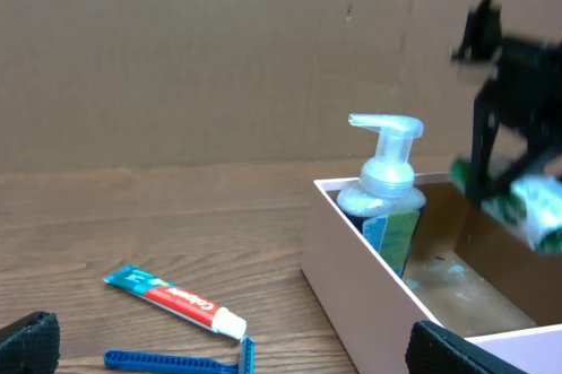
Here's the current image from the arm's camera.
(1) Is 'go right' good advice for getting the gripper to the toothpaste tube, judging by the camera view?
a. no
b. yes
Solution: a
(2) Would the right arm have the shorter reach to the toothpaste tube, if arms stood at the photo's left and right edges?
a. no
b. yes
Solution: a
